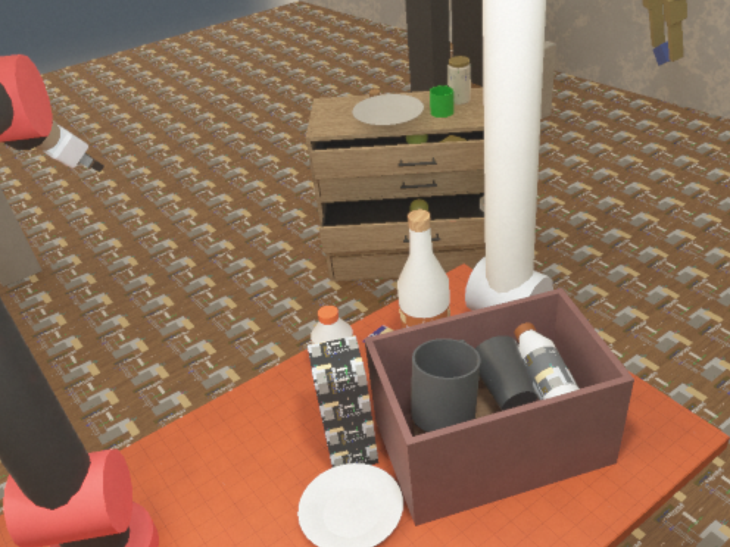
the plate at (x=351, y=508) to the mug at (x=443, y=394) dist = 0.230 m
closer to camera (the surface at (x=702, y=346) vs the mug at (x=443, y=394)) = the mug at (x=443, y=394)
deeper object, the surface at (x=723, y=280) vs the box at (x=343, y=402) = the surface at (x=723, y=280)
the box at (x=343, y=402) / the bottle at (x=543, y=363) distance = 0.270 m
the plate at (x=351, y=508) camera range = 0.947 m
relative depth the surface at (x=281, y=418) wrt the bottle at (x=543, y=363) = 0.181 m
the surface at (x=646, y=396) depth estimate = 1.052 m
